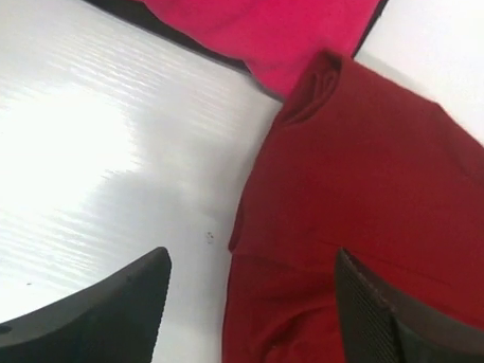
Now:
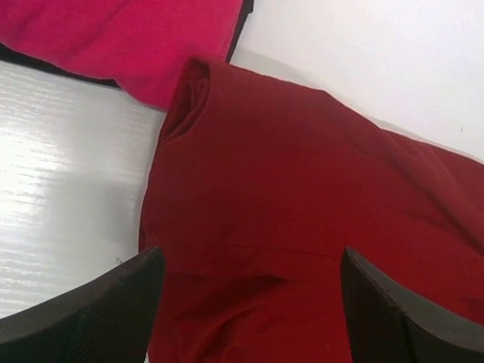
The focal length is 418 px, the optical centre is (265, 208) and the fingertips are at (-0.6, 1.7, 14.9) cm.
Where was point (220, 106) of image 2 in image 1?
[341, 100]
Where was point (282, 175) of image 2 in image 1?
[380, 181]
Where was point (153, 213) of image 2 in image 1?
[254, 194]
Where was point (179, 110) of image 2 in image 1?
[300, 99]
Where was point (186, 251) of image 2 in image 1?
[276, 237]
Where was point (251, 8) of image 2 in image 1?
[381, 12]
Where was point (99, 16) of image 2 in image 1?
out of view
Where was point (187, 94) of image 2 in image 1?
[312, 85]
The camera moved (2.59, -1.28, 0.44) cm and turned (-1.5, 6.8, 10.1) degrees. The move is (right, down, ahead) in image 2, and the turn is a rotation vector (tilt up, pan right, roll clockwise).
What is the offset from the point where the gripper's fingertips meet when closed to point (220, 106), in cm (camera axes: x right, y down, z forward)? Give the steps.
Same point in image 1: (341, 100)
Lens distortion: small
Without the rotation = (341, 100) rotated by (1.5, -6.8, -10.1) degrees = (270, 82)
Shift in x = 270 − 220 = 50 px
Pixels from centre = 270 − 265 = 5 px
Depth = (focal length × move right − pixels from centre × move ahead) ÷ shift = (418 × 2.59 − 5 × 0.44) ÷ 50 = (1082.62 − 2.2) ÷ 50 = 1080.42 ÷ 50 = 21.6 cm
Right of the camera = (x − centre x) × depth ÷ focal length = (220 − 265) × 21.6 ÷ 418 = -2.3 cm
Down from the camera = (y − centre y) × depth ÷ focal length = (106 − 208) × 21.6 ÷ 418 = -5.3 cm
From the fingertips = (right, down, depth) − fingertips = (-2.3, -5.3, 21.6) − (-0.6, 1.7, 14.9) = (-1.7, -7.0, 6.7) cm
If I closed now, would that point be between the fingertips? no
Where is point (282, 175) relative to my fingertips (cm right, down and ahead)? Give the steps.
Same point in image 1: (380, 181)
Lens distortion: small
Without the rotation = (380, 181) rotated by (1.5, -6.8, -10.1) degrees = (321, 156)
Shift in x = 321 − 282 = 39 px
Pixels from centre = 321 − 265 = 56 px
Depth = (focal length × move right − pixels from centre × move ahead) ÷ shift = (418 × 2.59 − 56 × 0.44) ÷ 39 = (1082.62 − 24.64) ÷ 39 = 1057.98 ÷ 39 = 27.1 cm
Right of the camera = (x − centre x) × depth ÷ focal length = (282 − 265) × 27.1 ÷ 418 = 1.1 cm
Down from the camera = (y − centre y) × depth ÷ focal length = (175 − 208) × 27.1 ÷ 418 = -2.1 cm
From the fingertips = (right, down, depth) − fingertips = (1.1, -2.1, 27.1) − (-0.6, 1.7, 14.9) = (1.7, -3.8, 12.2) cm
If I closed now, would that point be between the fingertips? no
